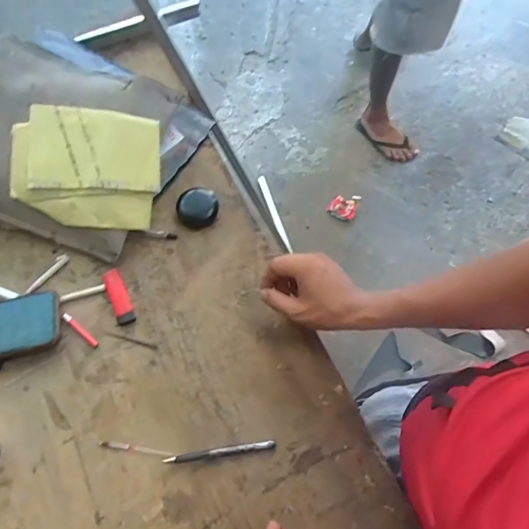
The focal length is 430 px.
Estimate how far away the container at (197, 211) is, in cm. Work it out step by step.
Edges: (176, 207), (218, 207)
Physical size across the line of sight: about 6.2 cm
Apparent size = 218 - 176 = 42 px
Depth = focal length * physical size / apparent size = 430 * 6.2 / 42 = 63.5 cm
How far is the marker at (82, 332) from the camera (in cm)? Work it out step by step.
Edges: (62, 313), (97, 346)
Physical size across the line of sight: about 6.3 cm
Apparent size = sqrt((97 - 62)^2 + (346 - 313)^2) = 48 px
Depth = focal length * physical size / apparent size = 430 * 6.3 / 48 = 56.4 cm
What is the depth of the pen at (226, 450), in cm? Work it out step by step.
Edges: (162, 462), (276, 443)
Physical size across the line of sight: about 13.7 cm
Apparent size = sqrt((276 - 162)^2 + (462 - 443)^2) = 116 px
Depth = focal length * physical size / apparent size = 430 * 13.7 / 116 = 50.8 cm
